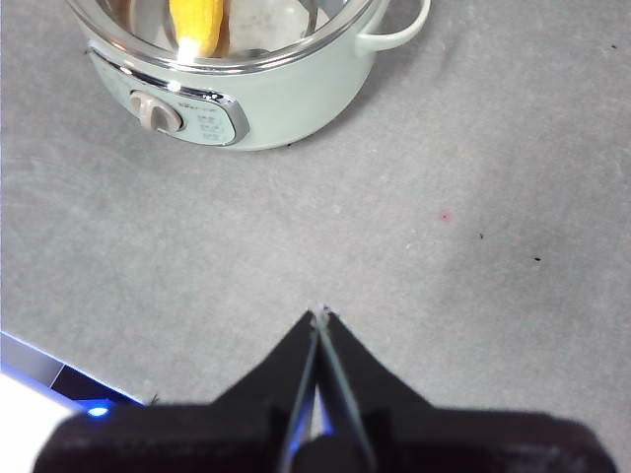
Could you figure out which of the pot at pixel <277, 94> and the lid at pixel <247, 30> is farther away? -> lid
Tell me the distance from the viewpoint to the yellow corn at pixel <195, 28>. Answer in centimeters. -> 34.0
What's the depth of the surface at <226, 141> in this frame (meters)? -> 0.350
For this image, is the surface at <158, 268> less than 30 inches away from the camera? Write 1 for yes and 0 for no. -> 1
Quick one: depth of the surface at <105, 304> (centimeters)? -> 37.8
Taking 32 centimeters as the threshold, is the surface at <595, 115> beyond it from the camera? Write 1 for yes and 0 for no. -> 1
